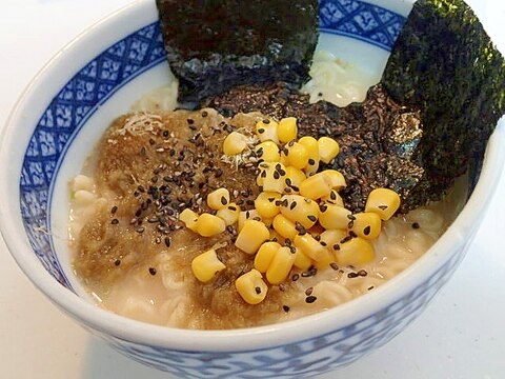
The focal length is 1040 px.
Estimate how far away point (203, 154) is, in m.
0.325
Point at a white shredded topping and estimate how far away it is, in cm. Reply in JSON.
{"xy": [140, 123], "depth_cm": 33.5}
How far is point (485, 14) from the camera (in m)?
0.406
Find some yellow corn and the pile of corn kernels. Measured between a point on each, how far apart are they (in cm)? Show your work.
Yellow corn: at (355, 253), depth ≈ 29.3 cm
Pile of corn kernels: at (288, 212), depth ≈ 29.5 cm
Offset across the image ≈ 2.2 cm
Depth offset = 29.5 − 29.3 = 0.2 cm
Straight-line distance = √(offset across the image² + depth offset²) = √(2.2² + 0.2²) = 2.2 cm
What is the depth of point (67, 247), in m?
0.314
